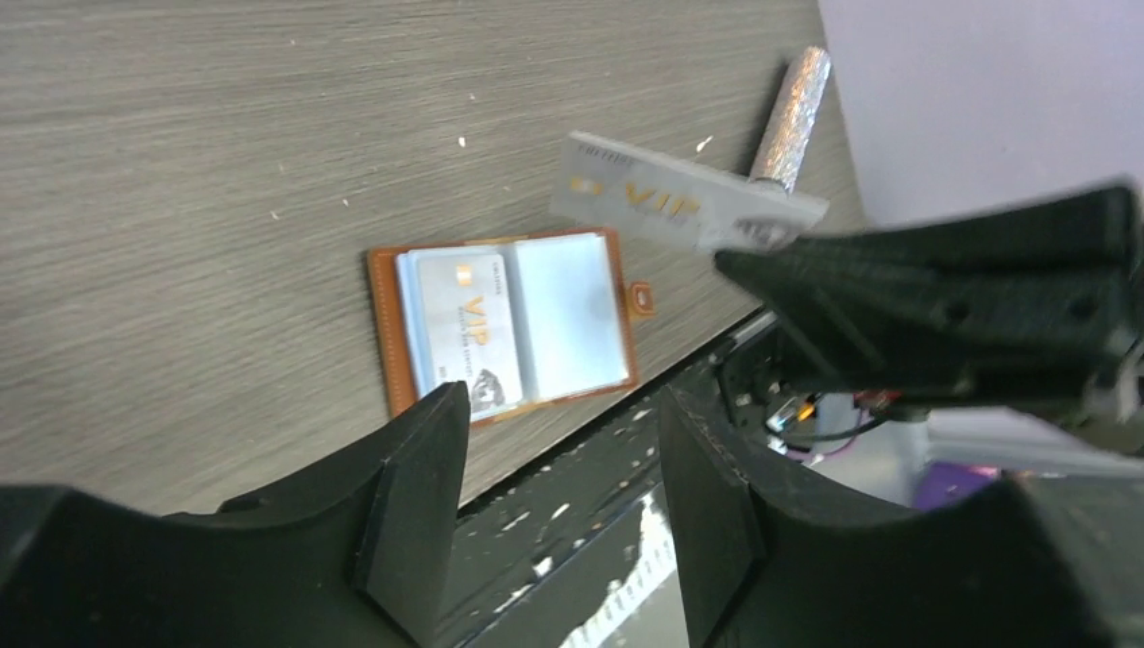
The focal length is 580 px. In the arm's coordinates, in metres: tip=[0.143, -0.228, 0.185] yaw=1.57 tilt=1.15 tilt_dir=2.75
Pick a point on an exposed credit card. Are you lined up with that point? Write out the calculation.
Exposed credit card: pixel (466, 307)
Where the gripper would land if lowered straight down: (330, 400)
Offset right in the image: about 0.066 m
Offset up in the image: about 0.050 m
Image right, in the arm's axes = (cos(yaw), sin(yaw)) = (cos(1.57), sin(1.57)) = (0.001, 1.000)
Image up, in the arm's axes = (-sin(yaw), cos(yaw)) = (-1.000, 0.001)
Move = offset right * image right + offset up * image up = 0.066 * (0.001, 1.000) + 0.050 * (-1.000, 0.001) = (-0.050, 0.066) m
Goal = tip + move = (0.143, -0.228) + (-0.050, 0.066) = (0.093, -0.162) m
Length of the move = sqrt((-0.050)^2 + 0.066^2) = 0.083 m
Lined up (within 0.02 m)? 0.083 >= 0.02, so no
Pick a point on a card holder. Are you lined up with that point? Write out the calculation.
Card holder: pixel (506, 313)
Where the gripper would land if lowered straight down: (330, 400)
Offset right in the image: about 0.092 m
Offset up in the image: about 0.049 m
Image right, in the arm's axes = (cos(yaw), sin(yaw)) = (cos(1.57), sin(1.57)) = (0.001, 1.000)
Image up, in the arm's axes = (-sin(yaw), cos(yaw)) = (-1.000, 0.001)
Move = offset right * image right + offset up * image up = 0.092 * (0.001, 1.000) + 0.049 * (-1.000, 0.001) = (-0.049, 0.092) m
Goal = tip + move = (0.143, -0.228) + (-0.049, 0.092) = (0.094, -0.136) m
Length of the move = sqrt((-0.049)^2 + 0.092^2) = 0.104 m
Lined up (within 0.02 m)? 0.104 >= 0.02, so no
